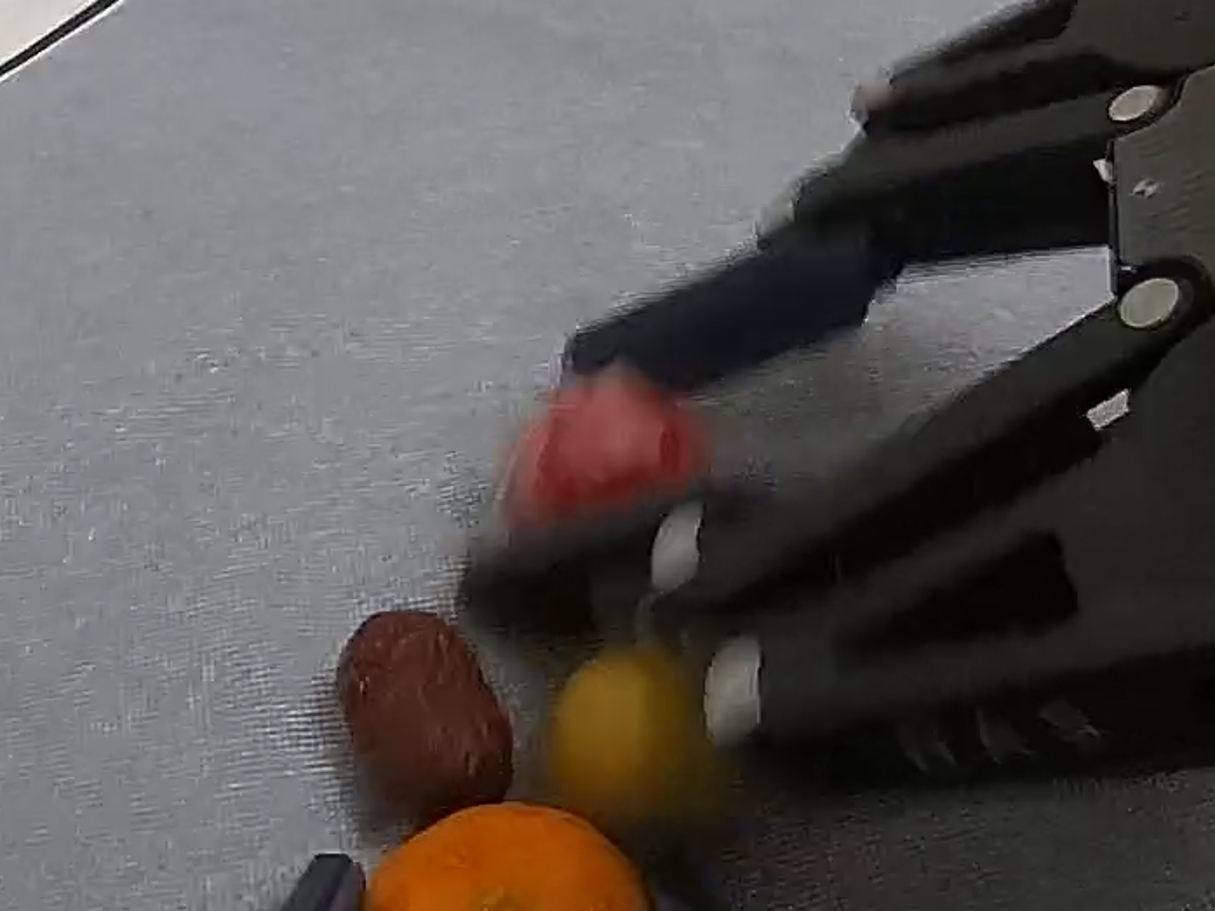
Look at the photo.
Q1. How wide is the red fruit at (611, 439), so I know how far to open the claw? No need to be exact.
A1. 26 mm.

